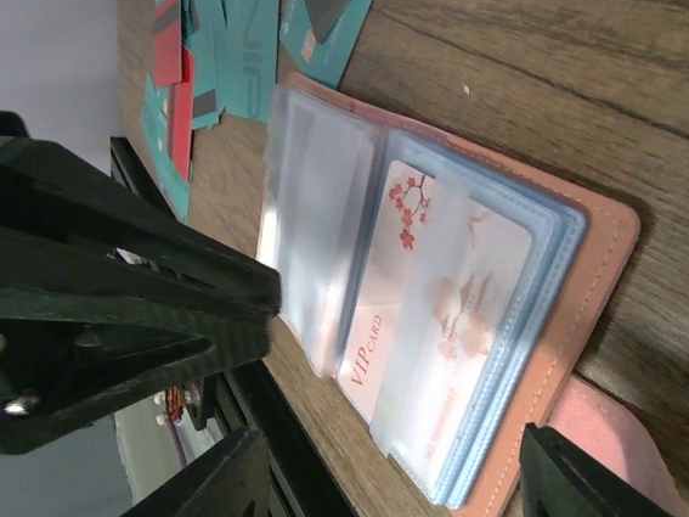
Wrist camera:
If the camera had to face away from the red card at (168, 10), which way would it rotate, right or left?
right
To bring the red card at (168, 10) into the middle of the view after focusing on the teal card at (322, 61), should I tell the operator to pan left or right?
left
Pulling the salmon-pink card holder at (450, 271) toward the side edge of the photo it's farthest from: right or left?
left
